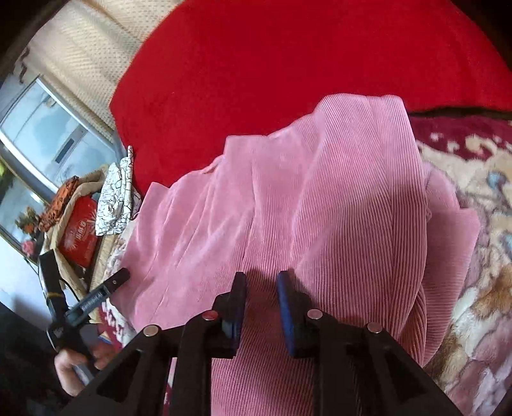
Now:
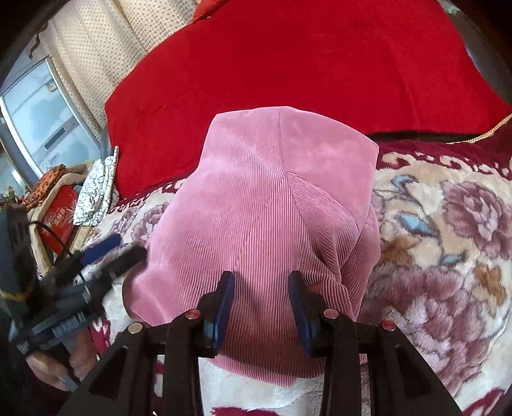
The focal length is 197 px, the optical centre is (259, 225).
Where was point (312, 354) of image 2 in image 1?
on the gripper
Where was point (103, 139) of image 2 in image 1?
[116, 140]
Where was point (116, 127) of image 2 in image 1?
[126, 125]
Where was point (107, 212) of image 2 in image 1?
[130, 218]
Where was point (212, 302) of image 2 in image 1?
on the gripper
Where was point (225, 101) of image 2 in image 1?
[248, 74]
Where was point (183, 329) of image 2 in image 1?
on the gripper
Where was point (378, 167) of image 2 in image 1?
[465, 157]
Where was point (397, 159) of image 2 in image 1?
[481, 146]
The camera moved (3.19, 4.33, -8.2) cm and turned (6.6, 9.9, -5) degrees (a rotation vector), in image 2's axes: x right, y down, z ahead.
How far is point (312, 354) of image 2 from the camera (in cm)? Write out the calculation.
Match in image 1: it moves with the camera, so can't triangulate
Estimated depth ≈ 6.2 cm
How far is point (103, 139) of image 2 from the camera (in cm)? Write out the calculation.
Match in image 1: (116, 140)
Lens distortion: too large to triangulate
Estimated depth ≈ 85.2 cm
